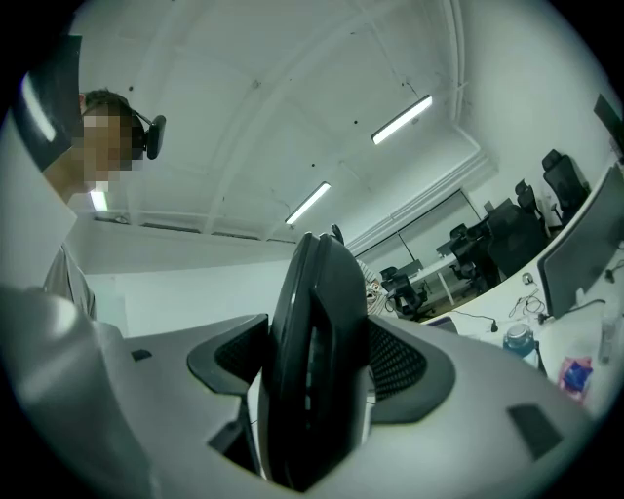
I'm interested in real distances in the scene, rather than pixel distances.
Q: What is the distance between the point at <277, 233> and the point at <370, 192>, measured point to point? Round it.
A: 2.9 m.
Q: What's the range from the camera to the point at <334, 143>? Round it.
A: 2.4 m.
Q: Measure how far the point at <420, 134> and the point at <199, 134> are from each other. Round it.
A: 4.3 m.
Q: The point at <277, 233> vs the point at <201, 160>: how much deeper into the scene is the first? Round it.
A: 2.7 m.
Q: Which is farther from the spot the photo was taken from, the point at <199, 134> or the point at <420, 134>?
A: The point at <420, 134>.
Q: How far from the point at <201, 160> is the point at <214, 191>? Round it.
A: 0.7 m.
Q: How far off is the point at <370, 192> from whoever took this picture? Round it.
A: 3.5 m.
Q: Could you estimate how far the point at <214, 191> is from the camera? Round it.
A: 2.3 m.
